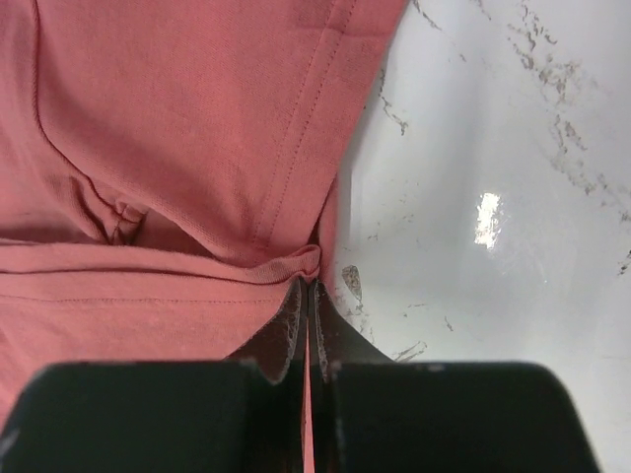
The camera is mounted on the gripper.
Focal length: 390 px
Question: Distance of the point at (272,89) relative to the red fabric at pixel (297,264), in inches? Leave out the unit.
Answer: 2.5

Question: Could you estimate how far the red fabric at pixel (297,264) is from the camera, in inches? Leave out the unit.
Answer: 5.9

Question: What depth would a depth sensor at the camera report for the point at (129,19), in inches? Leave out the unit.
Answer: 5.5

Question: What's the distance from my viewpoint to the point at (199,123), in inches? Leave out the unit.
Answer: 5.8

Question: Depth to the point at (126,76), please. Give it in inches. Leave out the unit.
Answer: 5.7

